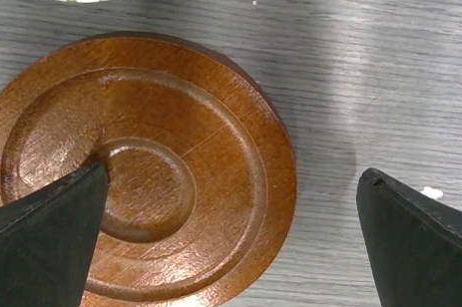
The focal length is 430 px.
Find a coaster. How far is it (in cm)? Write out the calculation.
Pixel: (136, 101)
Endpoints: (32, 64), (255, 279)
Apparent size = sqrt((255 - 32)^2 + (279 - 64)^2) = 310 px
True size: about 10.7 cm
Depth = focal length * true size / apparent size = 430 * 10.7 / 310 = 14.8 cm
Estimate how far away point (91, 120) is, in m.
0.140
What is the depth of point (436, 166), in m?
0.160
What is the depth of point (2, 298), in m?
0.084
